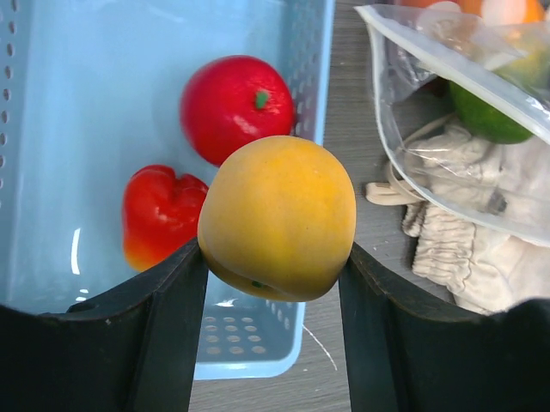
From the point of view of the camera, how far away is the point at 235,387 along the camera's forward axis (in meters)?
0.290

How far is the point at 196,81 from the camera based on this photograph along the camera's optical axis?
0.218m

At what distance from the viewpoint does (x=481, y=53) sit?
0.220 metres

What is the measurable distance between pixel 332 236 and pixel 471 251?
24.1cm

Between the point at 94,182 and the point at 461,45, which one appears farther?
the point at 94,182

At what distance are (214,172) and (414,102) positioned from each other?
0.660 feet

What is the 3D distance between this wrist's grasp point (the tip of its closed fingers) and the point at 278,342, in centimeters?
10.5

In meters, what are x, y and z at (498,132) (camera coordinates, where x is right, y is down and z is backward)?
(0.179, -0.060, -0.267)

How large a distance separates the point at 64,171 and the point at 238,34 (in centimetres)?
17.5

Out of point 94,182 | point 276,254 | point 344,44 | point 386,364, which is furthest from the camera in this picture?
point 344,44

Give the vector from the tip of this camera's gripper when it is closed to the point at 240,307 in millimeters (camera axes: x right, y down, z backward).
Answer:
(-27, 67, -133)

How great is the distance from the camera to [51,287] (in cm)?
25.0

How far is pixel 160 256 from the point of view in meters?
0.224

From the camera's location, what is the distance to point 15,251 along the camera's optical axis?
9.55 inches

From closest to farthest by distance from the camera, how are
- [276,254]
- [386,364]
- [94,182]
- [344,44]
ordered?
[386,364], [276,254], [94,182], [344,44]

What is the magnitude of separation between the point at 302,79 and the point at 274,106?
0.136ft

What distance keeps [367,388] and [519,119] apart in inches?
6.53

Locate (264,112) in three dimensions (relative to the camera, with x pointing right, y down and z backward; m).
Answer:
(-0.007, -0.060, -0.212)

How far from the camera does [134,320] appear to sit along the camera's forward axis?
6.9cm

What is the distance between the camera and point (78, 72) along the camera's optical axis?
0.250 meters

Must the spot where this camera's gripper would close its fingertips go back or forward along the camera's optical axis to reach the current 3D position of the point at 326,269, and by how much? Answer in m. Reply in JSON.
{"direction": "back", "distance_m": 0.034}

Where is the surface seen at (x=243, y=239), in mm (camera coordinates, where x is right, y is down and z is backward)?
(-10, 10, -109)

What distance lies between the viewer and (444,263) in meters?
0.302

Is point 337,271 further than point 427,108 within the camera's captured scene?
No

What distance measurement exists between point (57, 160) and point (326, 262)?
0.232 metres

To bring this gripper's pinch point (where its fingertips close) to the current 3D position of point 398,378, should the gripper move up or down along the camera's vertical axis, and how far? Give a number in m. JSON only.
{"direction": "down", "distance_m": 0.019}

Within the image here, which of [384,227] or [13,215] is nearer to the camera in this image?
[13,215]
